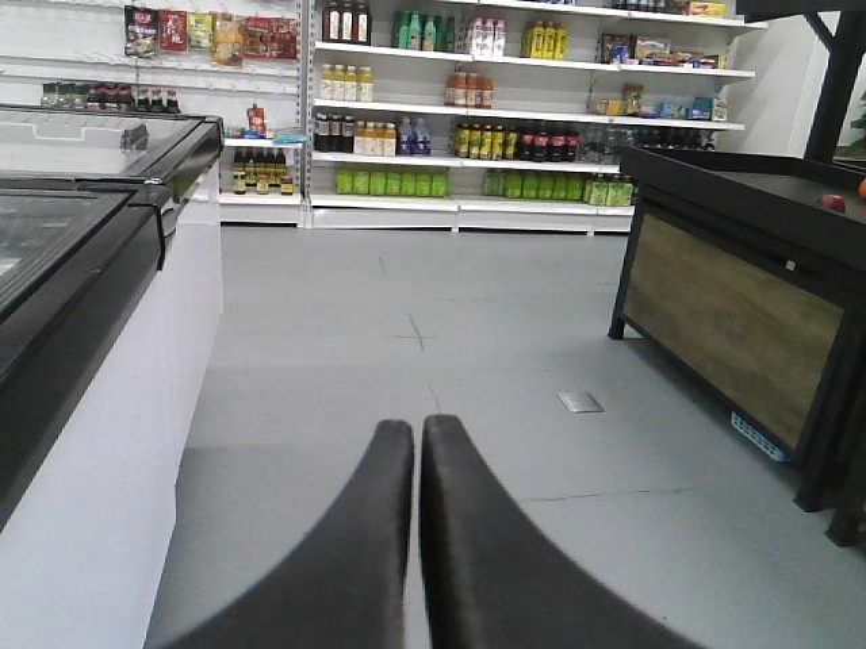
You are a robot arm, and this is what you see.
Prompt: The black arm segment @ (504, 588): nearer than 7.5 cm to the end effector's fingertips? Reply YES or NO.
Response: YES

